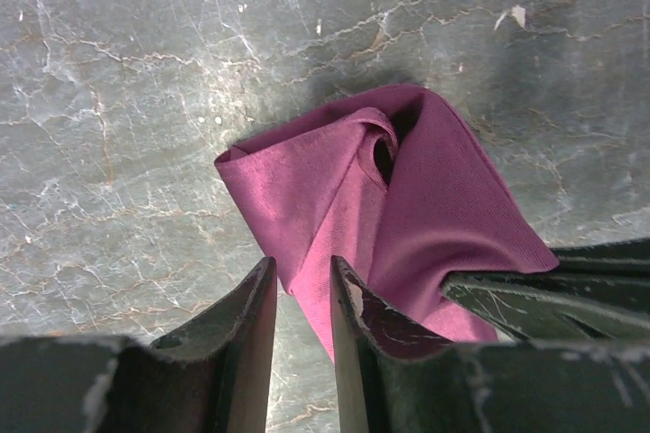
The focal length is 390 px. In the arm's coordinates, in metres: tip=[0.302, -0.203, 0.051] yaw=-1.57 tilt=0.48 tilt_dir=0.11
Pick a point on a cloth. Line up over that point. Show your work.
Cloth: pixel (421, 225)
Going straight down, the gripper lands at: (304, 243)
Gap right in the picture: about 0.043 m
Gap up in the picture: about 0.020 m
Picture right, in the arm's axes = (cos(yaw), sin(yaw)) = (cos(-1.57), sin(-1.57)) = (0.001, -1.000)
Picture up, in the arm's axes = (-sin(yaw), cos(yaw)) = (1.000, 0.001)
Move = gap right * picture right + gap up * picture up = 0.043 * (0.001, -1.000) + 0.020 * (1.000, 0.001) = (0.020, -0.043) m
Goal = tip + move = (0.302, -0.203) + (0.020, -0.043) = (0.322, -0.246) m
Distance to move = sqrt(0.020^2 + (-0.043)^2) = 0.047 m
Lined up before the move (within 0.02 m)? 0.047 >= 0.02, so no
